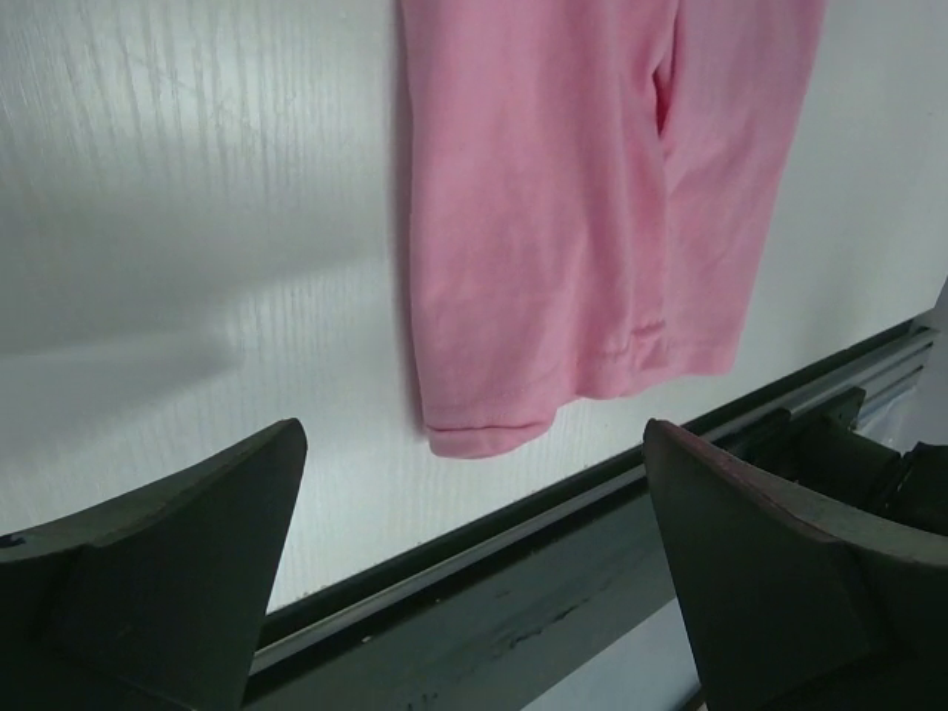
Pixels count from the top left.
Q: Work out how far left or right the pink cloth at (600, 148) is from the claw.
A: 48 mm right
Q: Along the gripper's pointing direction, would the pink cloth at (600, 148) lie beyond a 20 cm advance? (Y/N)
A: N
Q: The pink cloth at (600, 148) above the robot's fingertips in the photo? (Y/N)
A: Y
